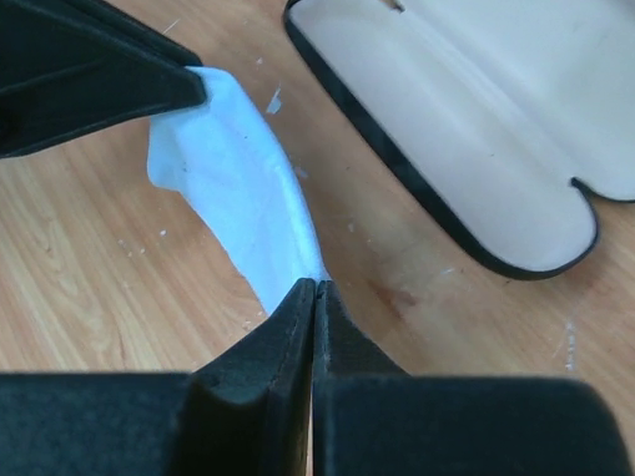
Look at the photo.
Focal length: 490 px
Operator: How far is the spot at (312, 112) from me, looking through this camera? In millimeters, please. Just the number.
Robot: 237
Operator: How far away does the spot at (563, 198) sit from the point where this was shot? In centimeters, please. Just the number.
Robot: 18.3
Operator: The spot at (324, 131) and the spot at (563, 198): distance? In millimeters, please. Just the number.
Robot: 110
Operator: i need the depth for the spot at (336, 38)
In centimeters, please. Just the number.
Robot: 21.7
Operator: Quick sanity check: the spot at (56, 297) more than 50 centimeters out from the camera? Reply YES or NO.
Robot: NO
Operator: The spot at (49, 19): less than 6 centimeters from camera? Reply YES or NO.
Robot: NO
